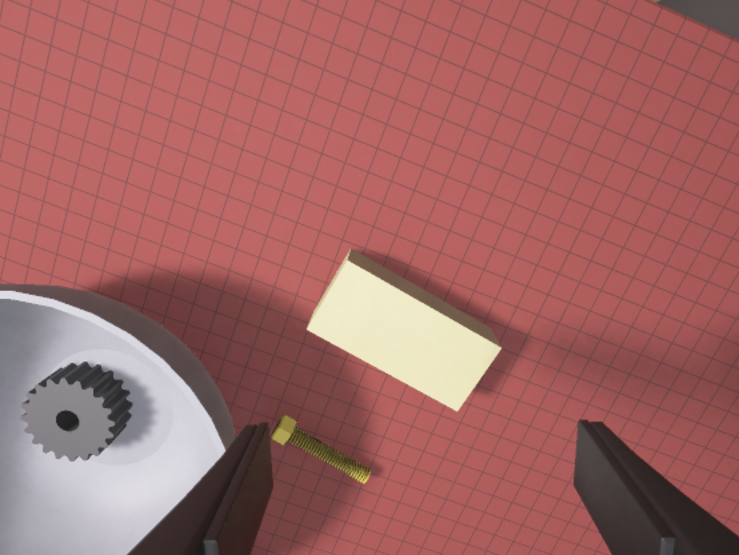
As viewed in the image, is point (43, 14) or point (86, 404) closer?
point (43, 14)

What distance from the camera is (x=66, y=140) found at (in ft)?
0.730

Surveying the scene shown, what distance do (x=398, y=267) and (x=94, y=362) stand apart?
0.510ft

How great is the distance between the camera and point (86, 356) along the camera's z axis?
0.810 ft

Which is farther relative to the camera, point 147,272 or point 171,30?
point 147,272

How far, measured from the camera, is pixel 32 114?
0.220m

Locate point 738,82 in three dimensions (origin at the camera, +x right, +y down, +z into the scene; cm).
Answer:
(15.8, -8.4, 20.6)

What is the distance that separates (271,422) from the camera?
10.16 inches

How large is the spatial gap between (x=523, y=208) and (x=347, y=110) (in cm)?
9.1

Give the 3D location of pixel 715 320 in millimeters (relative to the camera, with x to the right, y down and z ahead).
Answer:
(167, 21, 236)

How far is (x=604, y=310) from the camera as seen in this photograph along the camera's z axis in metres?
0.236

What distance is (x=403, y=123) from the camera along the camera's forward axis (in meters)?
0.216

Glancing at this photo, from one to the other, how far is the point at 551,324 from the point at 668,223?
0.230 feet

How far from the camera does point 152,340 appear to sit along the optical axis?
185 mm

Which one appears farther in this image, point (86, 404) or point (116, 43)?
point (86, 404)

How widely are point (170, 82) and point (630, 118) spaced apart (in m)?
0.200

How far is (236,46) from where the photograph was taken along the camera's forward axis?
20.9 cm
